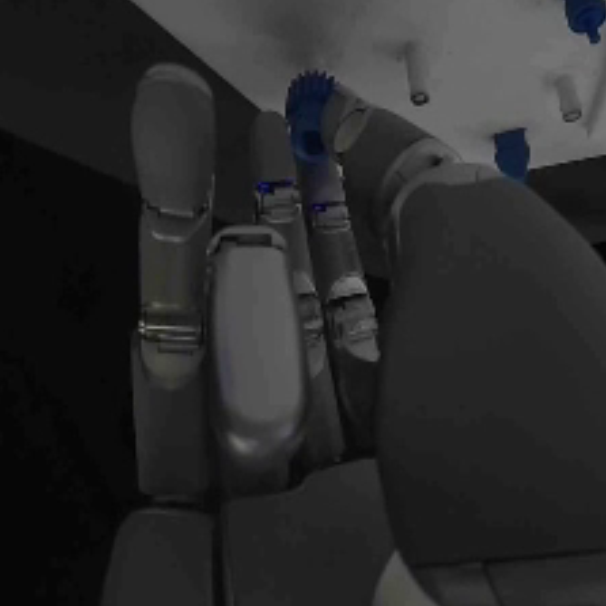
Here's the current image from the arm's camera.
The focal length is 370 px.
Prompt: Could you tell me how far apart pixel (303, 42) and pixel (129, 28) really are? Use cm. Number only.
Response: 6.6

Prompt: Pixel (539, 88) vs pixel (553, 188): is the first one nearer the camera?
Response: Yes.

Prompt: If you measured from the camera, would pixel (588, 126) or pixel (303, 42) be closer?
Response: pixel (303, 42)

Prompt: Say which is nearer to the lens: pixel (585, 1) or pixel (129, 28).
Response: pixel (585, 1)

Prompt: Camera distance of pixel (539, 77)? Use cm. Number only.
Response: 12.6

